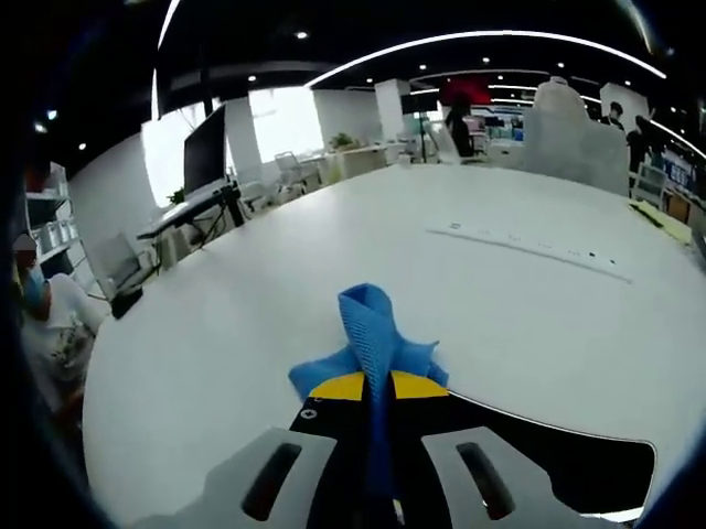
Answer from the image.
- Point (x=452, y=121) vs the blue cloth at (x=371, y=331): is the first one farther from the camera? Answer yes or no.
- yes
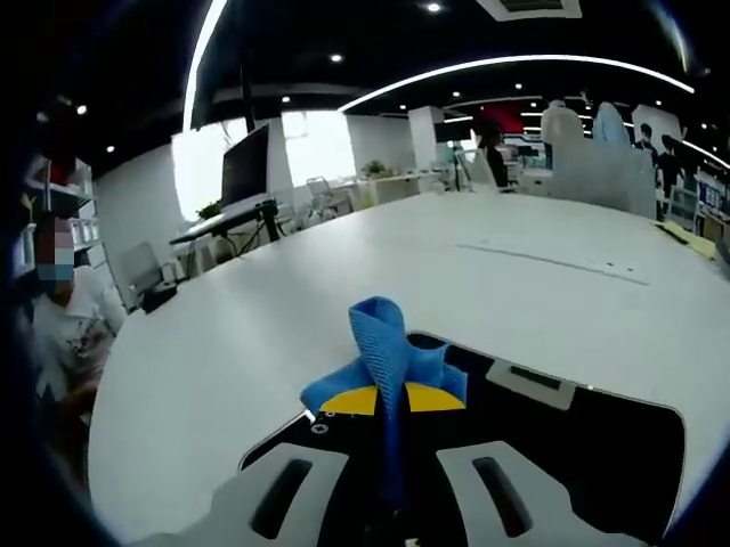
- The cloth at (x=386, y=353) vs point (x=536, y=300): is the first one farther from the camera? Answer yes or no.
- no
